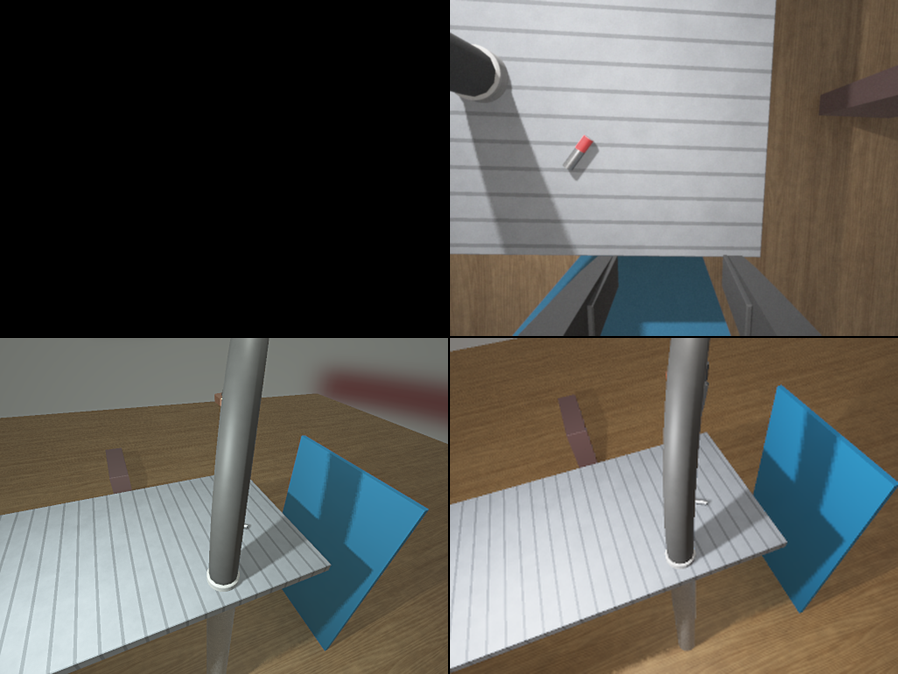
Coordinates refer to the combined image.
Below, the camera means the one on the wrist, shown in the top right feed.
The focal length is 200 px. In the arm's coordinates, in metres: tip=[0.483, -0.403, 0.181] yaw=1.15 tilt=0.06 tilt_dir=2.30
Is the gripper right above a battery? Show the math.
Battery: pixel (577, 152)
Spot straight below the gripper: (667, 187)
Offset right in the picture ≈ -0.154 m
Offset up in the picture ≈ 0.061 m
Picture right, in the arm's axes = (cos(yaw), sin(yaw)) = (cos(1.15), sin(1.15)) = (0.408, 0.913)
Picture up, in the arm's axes = (-sin(yaw), cos(yaw)) = (-0.913, 0.408)
Move = offset right × picture right + offset up × picture up = -0.154 × (0.408, 0.913) + 0.061 × (-0.913, 0.408) = (-0.119, -0.116) m
New position = tip + move = (0.483, -0.403) + (-0.119, -0.116) = (0.364, -0.519) m
Distance to move = √((-0.119)² + (-0.116)²) = 0.166 m
Lined up (within 0.02 m)? 0.166 ≥ 0.02, so no
